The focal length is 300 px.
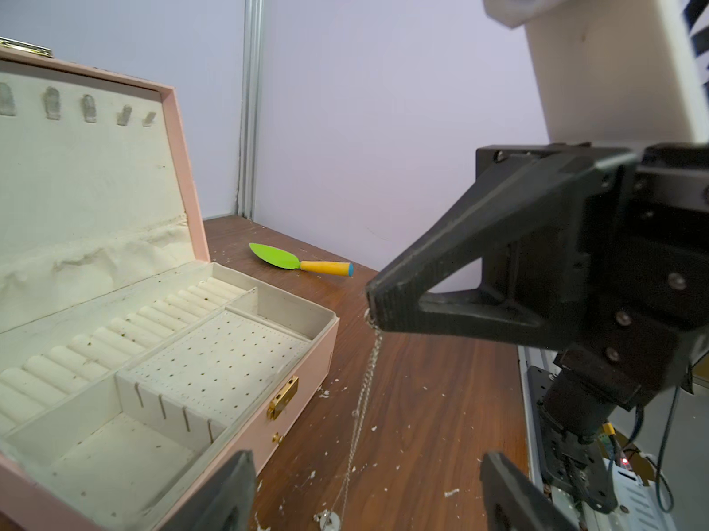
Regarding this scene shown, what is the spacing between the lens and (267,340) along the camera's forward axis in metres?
0.28

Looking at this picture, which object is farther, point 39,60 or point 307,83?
point 307,83

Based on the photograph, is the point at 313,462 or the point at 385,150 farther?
the point at 385,150

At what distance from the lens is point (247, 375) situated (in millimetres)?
244

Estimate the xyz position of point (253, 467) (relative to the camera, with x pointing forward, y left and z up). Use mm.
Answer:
(90, 31, -59)

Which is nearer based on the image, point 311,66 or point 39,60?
point 39,60

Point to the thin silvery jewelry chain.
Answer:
(364, 395)

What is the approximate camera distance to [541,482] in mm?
289

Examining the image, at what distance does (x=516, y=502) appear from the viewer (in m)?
0.07

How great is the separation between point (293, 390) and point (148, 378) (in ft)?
0.36

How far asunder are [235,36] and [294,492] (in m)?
0.80

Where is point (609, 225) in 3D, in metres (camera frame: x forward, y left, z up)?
(0.098, -0.086, 0.012)

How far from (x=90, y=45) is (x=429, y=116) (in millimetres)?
557

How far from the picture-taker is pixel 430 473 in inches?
10.87

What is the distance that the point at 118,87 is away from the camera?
284 millimetres

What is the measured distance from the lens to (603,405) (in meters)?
0.31

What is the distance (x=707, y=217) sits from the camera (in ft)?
0.27
